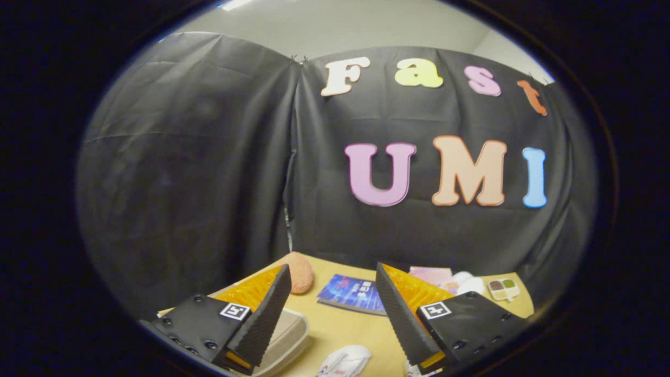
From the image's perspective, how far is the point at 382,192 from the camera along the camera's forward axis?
0.694m

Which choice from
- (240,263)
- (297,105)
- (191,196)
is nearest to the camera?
(191,196)

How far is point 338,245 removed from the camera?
773 millimetres

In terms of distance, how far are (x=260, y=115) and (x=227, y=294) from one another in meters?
0.869

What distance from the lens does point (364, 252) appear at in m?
0.723

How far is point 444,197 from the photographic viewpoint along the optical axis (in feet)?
1.932

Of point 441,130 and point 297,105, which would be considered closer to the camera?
point 441,130

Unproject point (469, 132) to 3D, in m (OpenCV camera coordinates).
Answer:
(0.547, -0.275, 0.538)

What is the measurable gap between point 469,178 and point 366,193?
0.436 m

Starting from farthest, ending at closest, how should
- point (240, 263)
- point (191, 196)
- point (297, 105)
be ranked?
point (297, 105), point (240, 263), point (191, 196)

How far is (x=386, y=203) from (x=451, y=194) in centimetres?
27.1

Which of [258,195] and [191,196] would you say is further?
[258,195]

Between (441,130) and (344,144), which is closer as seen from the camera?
(441,130)

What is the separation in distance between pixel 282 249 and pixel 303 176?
0.428 metres

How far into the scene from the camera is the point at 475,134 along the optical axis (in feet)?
1.728

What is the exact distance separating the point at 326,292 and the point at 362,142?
2.132ft

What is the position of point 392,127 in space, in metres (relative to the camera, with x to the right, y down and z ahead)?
(0.237, -0.293, 0.671)

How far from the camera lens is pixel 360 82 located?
0.716 meters

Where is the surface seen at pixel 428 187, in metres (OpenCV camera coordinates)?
(0.360, -0.010, 0.618)

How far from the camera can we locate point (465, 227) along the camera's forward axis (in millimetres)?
547

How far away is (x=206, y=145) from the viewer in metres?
0.547

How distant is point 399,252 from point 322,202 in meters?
0.424

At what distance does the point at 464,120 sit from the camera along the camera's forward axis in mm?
542
